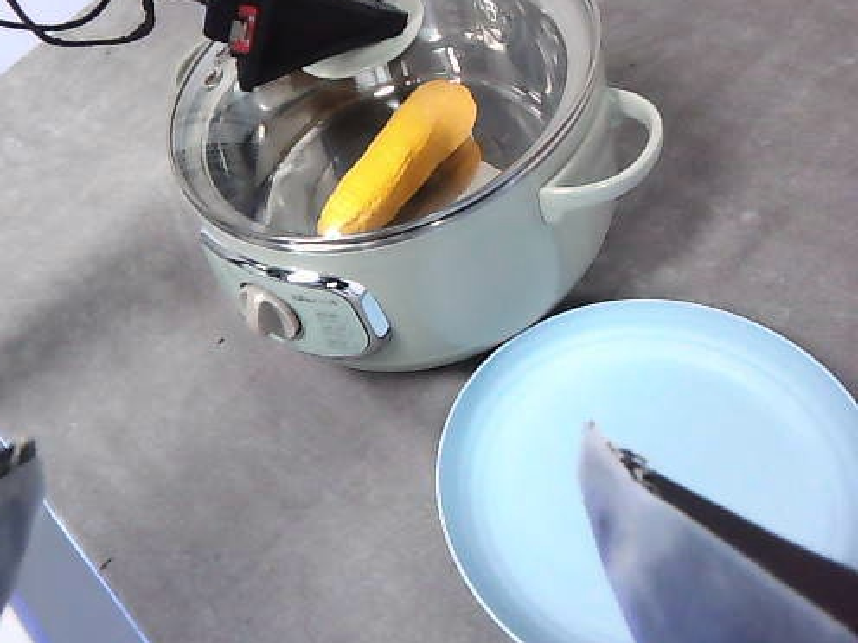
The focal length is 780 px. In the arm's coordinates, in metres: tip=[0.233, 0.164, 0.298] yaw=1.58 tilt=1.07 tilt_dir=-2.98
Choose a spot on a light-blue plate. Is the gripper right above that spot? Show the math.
Light-blue plate: pixel (691, 386)
Going straight down, the gripper lands: below the picture
Gap right in the picture ~ 0.133 m
Gap up in the picture ~ 0.163 m
Picture right, in the arm's axes = (cos(yaw), sin(yaw)) = (cos(1.58), sin(1.58)) = (-0.009, 1.000)
Picture up, in the arm's axes = (-sin(yaw), cos(yaw)) = (-1.000, -0.009)
Move = gap right * picture right + gap up * picture up = 0.133 * (-0.009, 1.000) + 0.163 * (-1.000, -0.009) = (-0.164, 0.132) m
Goal = tip + move = (0.233, 0.164) + (-0.164, 0.132) = (0.069, 0.296) m
Distance to move = sqrt((-0.164)**2 + 0.132**2) = 0.211 m
Lined up (within 0.02 m)? 0.211 >= 0.02, so no
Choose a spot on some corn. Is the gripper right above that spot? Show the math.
Corn: pixel (429, 127)
Going straight down, the gripper lands: below the picture
Gap right in the picture ~ 0.021 m
Gap up in the picture ~ 0.314 m
Picture right, in the arm's axes = (cos(yaw), sin(yaw)) = (cos(1.58), sin(1.58)) = (-0.009, 1.000)
Picture up, in the arm's axes = (-sin(yaw), cos(yaw)) = (-1.000, -0.009)
Move = gap right * picture right + gap up * picture up = 0.021 * (-0.009, 1.000) + 0.314 * (-1.000, -0.009) = (-0.314, 0.018) m
Goal = tip + move = (0.233, 0.164) + (-0.314, 0.018) = (-0.081, 0.182) m
Distance to move = sqrt((-0.314)**2 + 0.018**2) = 0.315 m
Lined up (within 0.02 m)? 0.315 >= 0.02, so no
